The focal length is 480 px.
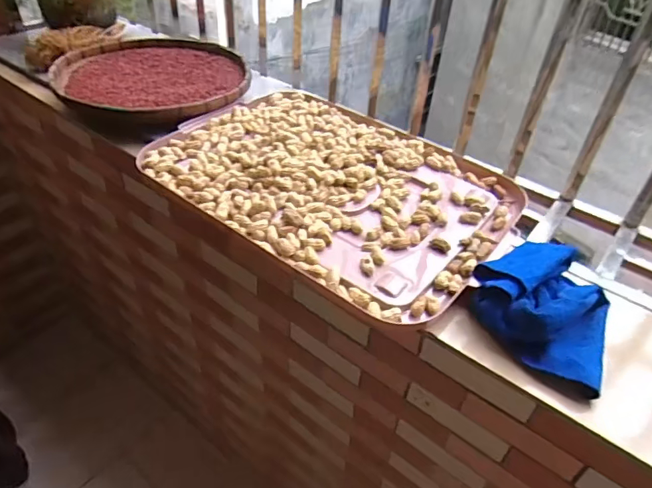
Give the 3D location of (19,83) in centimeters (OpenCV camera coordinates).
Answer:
(-67.9, -35.5, 107.1)

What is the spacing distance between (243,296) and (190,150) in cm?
27.8

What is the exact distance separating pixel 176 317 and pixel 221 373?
178 millimetres

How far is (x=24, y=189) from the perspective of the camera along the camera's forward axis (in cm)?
149.0

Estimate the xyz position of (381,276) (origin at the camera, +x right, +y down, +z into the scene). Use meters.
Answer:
(0.074, 0.044, 0.645)

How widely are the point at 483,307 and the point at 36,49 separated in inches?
43.87

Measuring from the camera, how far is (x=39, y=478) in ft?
4.564

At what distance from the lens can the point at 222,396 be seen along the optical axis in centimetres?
128.7

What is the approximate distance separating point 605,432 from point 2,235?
5.721 feet

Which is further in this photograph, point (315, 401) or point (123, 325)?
point (123, 325)

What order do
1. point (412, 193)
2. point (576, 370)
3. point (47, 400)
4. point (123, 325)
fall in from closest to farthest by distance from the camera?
point (576, 370)
point (412, 193)
point (123, 325)
point (47, 400)

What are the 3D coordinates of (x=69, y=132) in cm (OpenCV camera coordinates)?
(-56.0, -24.3, 105.4)

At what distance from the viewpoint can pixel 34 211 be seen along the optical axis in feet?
5.054

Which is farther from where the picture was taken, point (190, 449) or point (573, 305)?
point (190, 449)

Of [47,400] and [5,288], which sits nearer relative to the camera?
[5,288]

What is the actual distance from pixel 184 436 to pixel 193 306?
2.124ft

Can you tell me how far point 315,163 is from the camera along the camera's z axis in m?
0.836

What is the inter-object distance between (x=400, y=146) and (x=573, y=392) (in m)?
0.531

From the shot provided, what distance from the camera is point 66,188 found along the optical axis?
1241mm

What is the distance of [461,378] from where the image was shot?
2.012 ft

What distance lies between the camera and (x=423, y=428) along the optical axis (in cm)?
72.5

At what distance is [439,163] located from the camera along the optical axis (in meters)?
0.888

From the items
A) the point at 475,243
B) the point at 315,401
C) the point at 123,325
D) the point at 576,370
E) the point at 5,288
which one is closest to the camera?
the point at 576,370
